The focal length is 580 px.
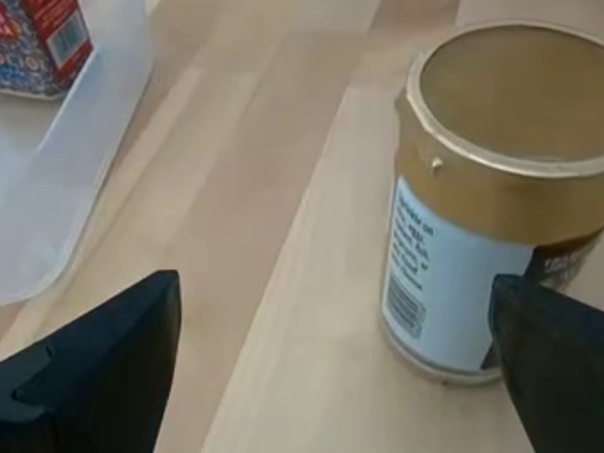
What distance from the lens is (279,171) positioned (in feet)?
0.903

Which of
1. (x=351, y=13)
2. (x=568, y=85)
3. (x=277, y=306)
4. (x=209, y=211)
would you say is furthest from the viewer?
(x=351, y=13)

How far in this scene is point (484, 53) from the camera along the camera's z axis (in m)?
0.153

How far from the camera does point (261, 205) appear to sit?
0.863 feet

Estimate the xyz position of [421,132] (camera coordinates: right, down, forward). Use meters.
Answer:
(0.028, -0.022, 0.137)

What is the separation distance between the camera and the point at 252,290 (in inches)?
9.33

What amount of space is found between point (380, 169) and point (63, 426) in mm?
226

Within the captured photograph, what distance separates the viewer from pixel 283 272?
241 millimetres

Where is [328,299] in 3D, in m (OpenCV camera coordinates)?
(0.010, 0.029, 0.233)

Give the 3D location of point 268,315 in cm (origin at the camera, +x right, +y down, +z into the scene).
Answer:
(-1.3, 3.5, 23.0)

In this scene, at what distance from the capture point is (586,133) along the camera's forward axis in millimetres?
140

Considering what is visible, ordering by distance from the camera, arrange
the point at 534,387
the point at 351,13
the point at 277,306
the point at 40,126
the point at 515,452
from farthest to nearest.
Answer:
the point at 351,13, the point at 40,126, the point at 277,306, the point at 515,452, the point at 534,387

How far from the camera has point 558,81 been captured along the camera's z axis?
149 millimetres

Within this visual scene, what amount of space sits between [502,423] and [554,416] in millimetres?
124

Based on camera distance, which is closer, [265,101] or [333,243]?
[333,243]

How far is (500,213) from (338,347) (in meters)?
0.103

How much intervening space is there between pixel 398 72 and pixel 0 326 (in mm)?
231

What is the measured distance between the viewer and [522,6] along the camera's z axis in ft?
1.144

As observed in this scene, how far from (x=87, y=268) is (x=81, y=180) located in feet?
0.131

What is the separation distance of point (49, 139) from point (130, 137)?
0.080m

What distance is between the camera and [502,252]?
0.145 meters

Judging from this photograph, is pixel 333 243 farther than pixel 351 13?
No

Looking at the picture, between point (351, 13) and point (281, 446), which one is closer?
point (281, 446)
